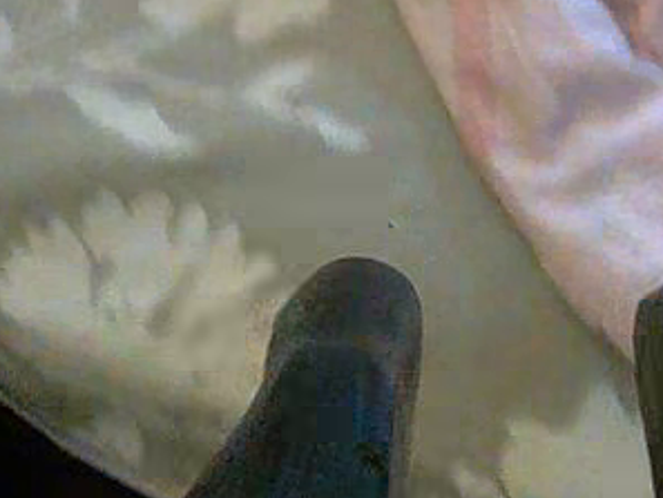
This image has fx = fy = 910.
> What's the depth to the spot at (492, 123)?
19.2 cm.
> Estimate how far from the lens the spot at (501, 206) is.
19.9 cm.
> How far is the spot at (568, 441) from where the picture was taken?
19.8 cm.
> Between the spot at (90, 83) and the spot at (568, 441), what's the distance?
15.7 cm.
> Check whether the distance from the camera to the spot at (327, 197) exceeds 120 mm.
Yes.
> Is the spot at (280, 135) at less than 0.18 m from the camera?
No.
